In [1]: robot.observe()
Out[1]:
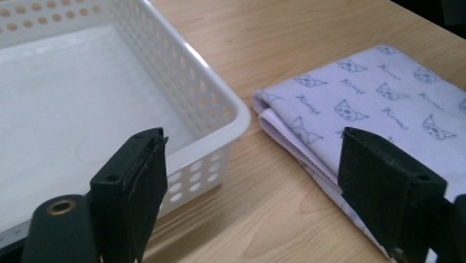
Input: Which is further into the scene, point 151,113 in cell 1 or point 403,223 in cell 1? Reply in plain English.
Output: Point 151,113 in cell 1 is deeper.
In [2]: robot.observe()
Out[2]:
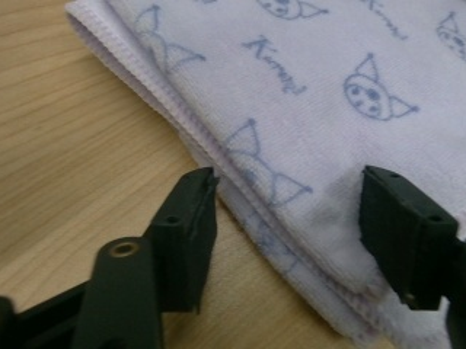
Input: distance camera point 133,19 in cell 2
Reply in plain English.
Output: The camera is 0.108 m from point 133,19 in cell 2.
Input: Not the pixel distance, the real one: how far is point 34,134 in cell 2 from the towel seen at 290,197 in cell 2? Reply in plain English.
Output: I get 0.094 m.
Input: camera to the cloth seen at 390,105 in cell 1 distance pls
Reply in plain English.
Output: The cloth seen at 390,105 in cell 1 sits about 0.273 m away.
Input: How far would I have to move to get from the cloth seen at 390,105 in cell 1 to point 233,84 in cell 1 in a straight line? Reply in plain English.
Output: About 0.155 m.
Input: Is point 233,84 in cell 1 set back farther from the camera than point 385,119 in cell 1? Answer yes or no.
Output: Yes.
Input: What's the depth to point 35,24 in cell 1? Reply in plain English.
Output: 0.307 m, roughly.
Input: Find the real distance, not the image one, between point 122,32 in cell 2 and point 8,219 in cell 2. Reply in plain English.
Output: The distance is about 0.072 m.
